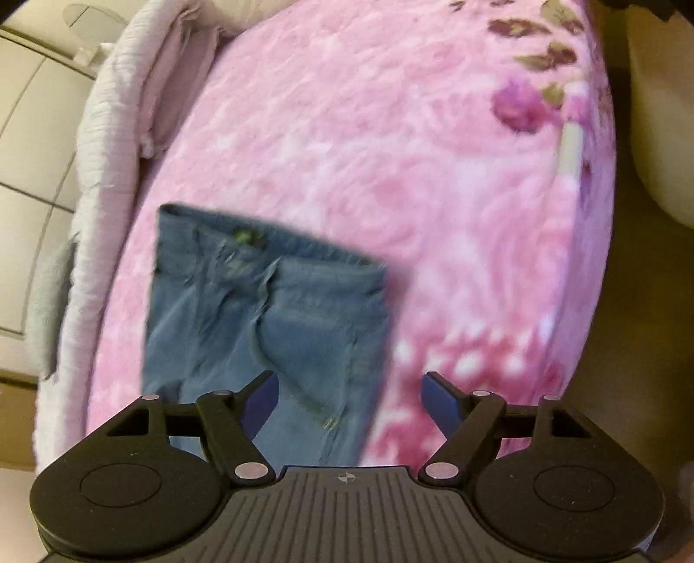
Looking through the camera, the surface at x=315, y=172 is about 319 mm away.
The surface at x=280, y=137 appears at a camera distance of 376 mm.
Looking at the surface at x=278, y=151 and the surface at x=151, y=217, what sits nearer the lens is the surface at x=278, y=151.
